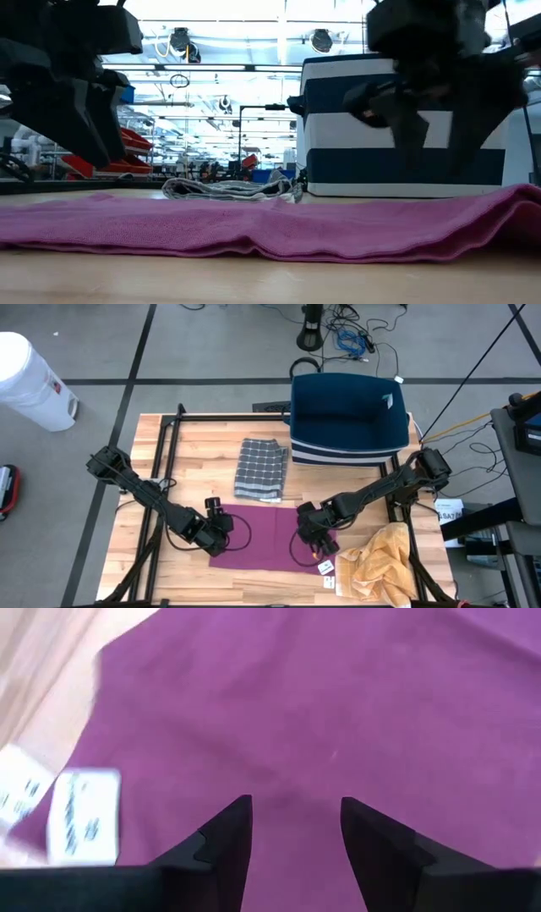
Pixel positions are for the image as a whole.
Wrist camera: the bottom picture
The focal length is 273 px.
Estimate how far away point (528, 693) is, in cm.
13.2
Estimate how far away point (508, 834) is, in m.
0.13
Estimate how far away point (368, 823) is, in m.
0.08
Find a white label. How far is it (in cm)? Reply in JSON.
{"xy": [83, 817], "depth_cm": 14.5}
